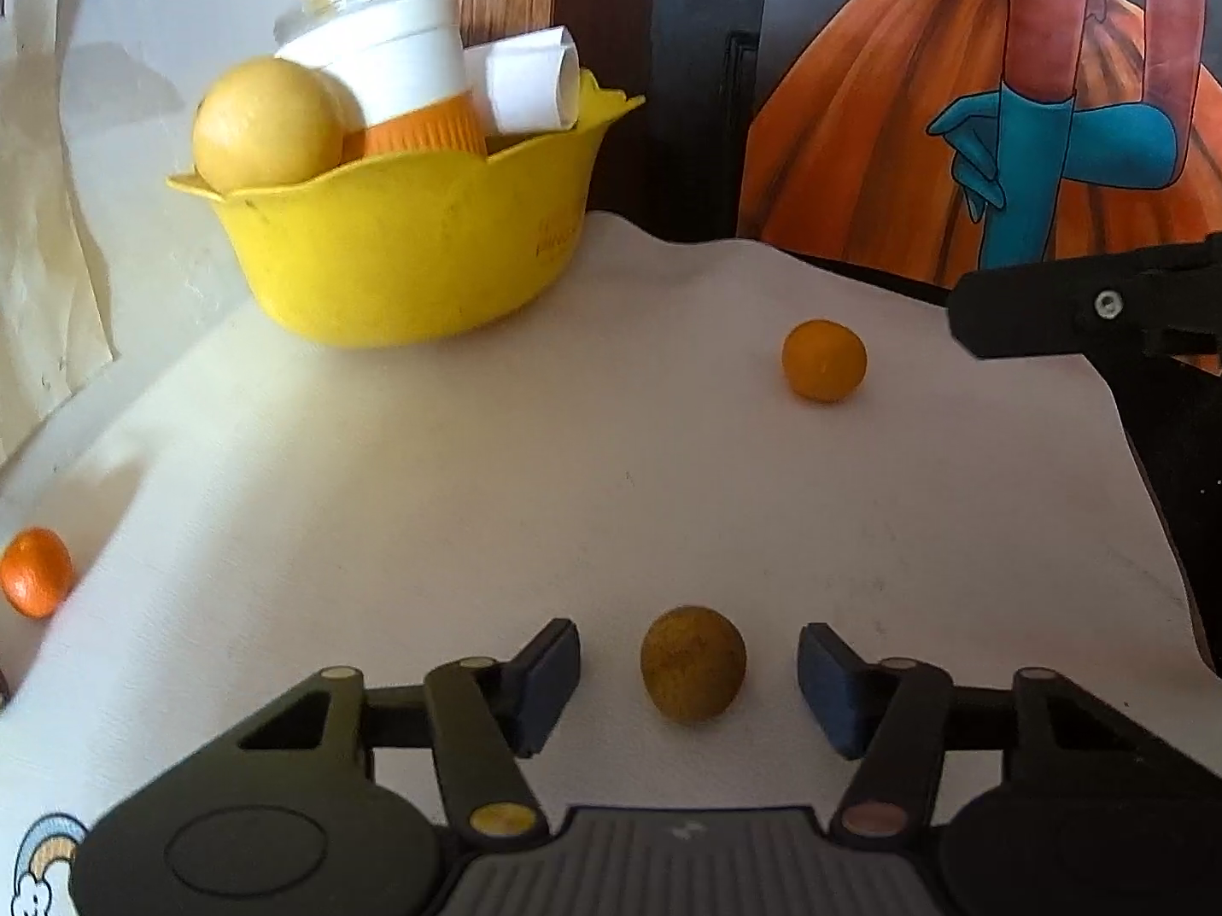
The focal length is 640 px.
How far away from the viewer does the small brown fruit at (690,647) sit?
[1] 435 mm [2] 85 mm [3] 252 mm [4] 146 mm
4
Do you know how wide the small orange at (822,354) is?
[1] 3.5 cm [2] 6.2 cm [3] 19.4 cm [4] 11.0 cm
1
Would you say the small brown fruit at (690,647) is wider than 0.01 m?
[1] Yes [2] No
1
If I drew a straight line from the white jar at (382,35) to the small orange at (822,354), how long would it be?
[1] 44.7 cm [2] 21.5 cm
2
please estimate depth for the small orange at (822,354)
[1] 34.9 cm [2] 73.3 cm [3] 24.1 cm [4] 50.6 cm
3
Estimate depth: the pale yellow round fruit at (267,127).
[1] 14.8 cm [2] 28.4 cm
1
